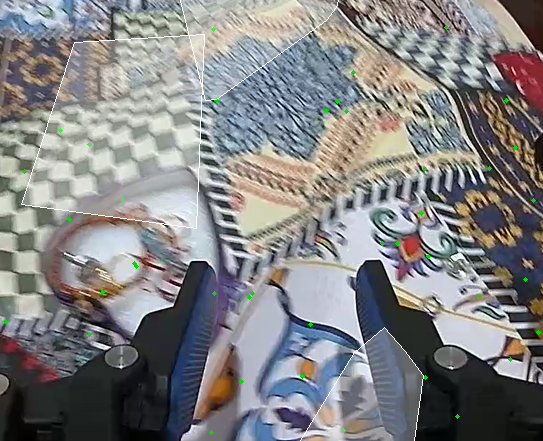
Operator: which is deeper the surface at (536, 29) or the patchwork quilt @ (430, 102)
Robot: The surface at (536, 29).
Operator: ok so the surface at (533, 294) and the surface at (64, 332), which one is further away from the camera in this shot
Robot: The surface at (64, 332).
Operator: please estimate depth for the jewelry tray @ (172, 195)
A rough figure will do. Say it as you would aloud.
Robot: Twenty-three centimetres.
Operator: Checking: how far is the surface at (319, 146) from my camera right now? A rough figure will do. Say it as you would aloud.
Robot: Twenty-seven centimetres.
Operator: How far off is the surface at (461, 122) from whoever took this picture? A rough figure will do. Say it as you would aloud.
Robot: Twenty-eight centimetres.
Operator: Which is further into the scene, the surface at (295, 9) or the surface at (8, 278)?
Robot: The surface at (295, 9).
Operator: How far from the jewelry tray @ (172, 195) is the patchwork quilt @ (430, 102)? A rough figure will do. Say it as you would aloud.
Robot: Seventeen centimetres.
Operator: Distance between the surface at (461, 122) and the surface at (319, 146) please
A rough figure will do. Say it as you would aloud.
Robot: Ten centimetres.
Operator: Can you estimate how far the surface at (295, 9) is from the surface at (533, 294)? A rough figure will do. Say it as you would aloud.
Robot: Thirty centimetres.
